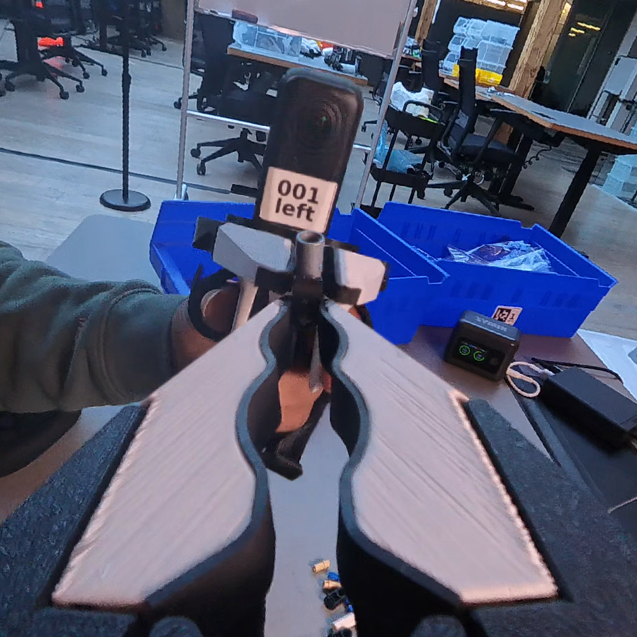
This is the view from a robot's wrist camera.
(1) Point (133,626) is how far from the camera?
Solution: That's 5.8 cm.
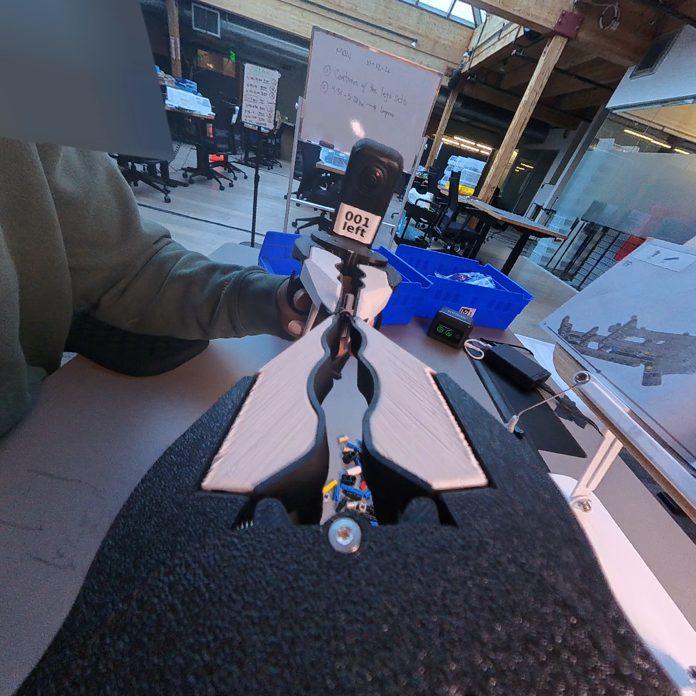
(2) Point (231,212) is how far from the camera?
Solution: That's 342.0 cm.
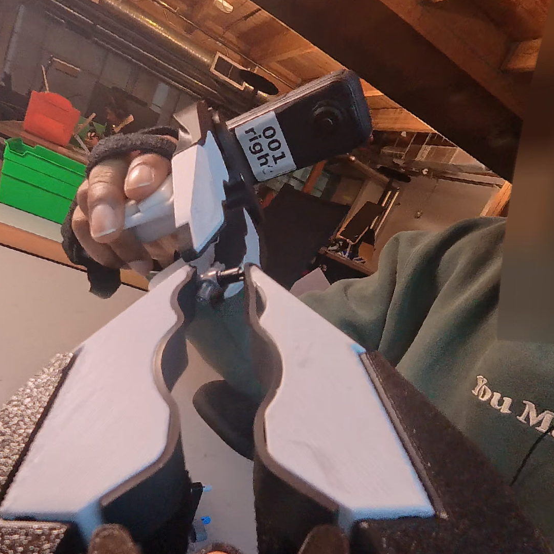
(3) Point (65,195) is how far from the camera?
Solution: That's 72.5 cm.
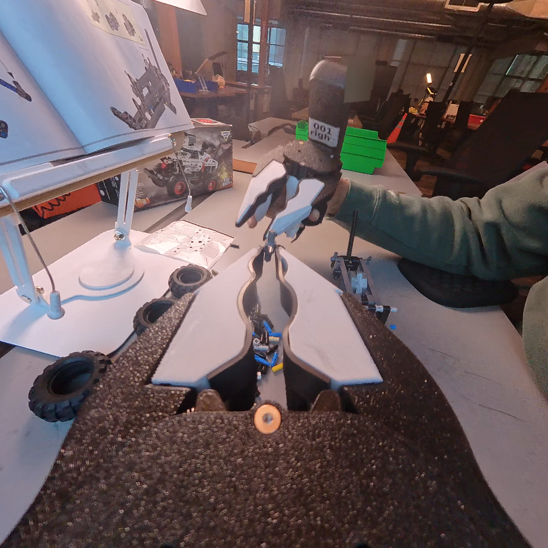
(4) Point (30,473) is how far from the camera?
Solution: That's 16.4 cm.
